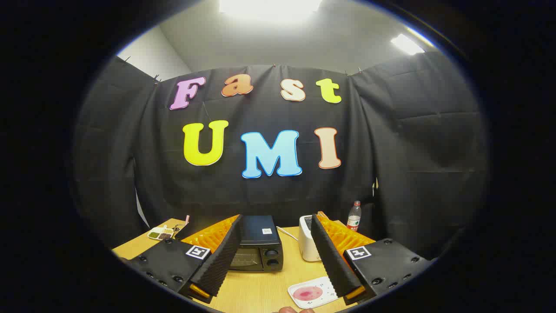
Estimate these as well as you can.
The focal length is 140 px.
Query: If I'm looking through this camera, how far away is pixel <179, 100>?
Result: 74.3 cm
Query: If I'm looking through this camera, how far away is pixel <208, 154>?
Result: 74.7 cm
Query: If I'm looking through this camera, how far away is pixel <258, 170>?
Result: 78.9 cm
